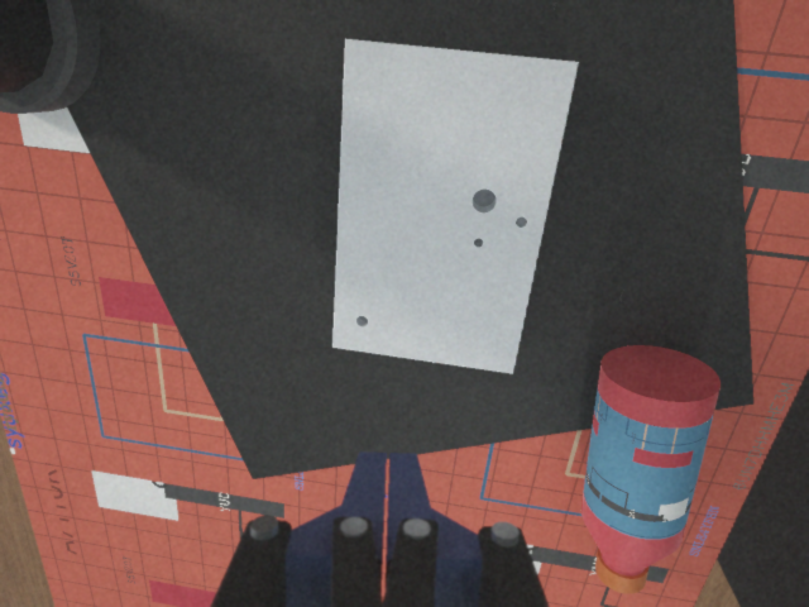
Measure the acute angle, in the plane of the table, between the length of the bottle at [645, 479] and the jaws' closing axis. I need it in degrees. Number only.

86

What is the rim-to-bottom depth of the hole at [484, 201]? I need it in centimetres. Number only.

1.3

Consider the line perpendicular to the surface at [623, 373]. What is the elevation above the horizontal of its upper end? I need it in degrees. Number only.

0

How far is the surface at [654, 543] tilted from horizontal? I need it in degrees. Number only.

8

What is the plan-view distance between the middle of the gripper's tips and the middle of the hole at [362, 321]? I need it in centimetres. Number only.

4.9

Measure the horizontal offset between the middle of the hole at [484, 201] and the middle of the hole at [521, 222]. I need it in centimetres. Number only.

2.0

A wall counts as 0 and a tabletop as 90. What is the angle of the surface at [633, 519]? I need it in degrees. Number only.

72

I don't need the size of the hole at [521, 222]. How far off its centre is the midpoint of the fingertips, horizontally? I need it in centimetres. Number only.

4.8

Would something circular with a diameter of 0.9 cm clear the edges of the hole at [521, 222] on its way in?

no

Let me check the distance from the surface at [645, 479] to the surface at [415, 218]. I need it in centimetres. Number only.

17.8

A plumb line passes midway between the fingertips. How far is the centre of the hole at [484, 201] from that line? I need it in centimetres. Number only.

4.2

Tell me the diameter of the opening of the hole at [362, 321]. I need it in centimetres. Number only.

0.6

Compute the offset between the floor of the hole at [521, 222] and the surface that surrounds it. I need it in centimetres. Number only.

0.6

